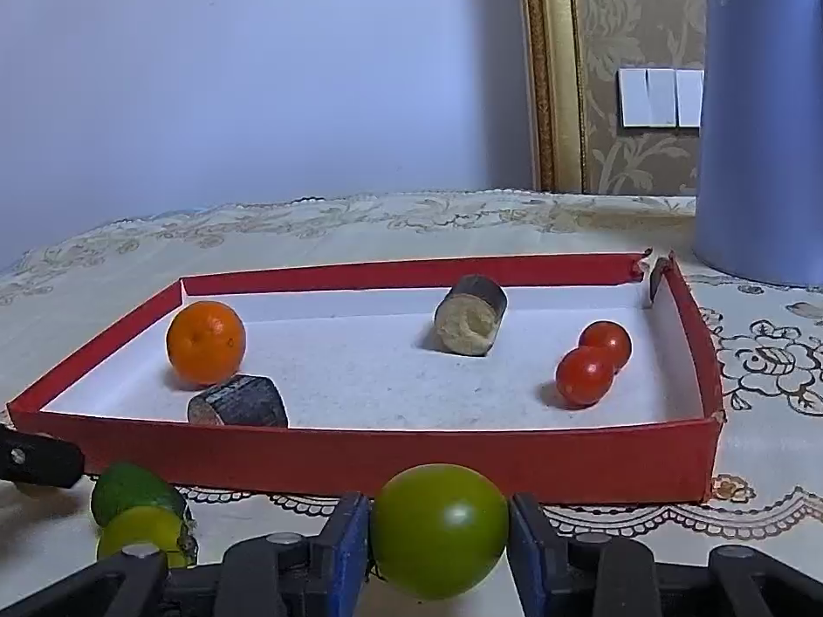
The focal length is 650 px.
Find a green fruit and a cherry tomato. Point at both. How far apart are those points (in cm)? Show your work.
Green fruit: pixel (436, 519), depth ≈ 13.2 cm
Cherry tomato: pixel (586, 370), depth ≈ 28.7 cm
Difference in the image plane ≈ 7.2 cm
Depth difference = 28.7 − 13.2 = 15.5 cm
Total distance = √(difference in the image plane² + depth difference²) = √(7.2² + 15.5²) = 17.1 cm
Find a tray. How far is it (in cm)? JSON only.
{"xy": [373, 401], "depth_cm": 31.9}
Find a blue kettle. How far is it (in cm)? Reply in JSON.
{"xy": [795, 177], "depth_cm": 39.0}
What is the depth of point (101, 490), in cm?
21.9
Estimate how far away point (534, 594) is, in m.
0.100
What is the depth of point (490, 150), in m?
1.058
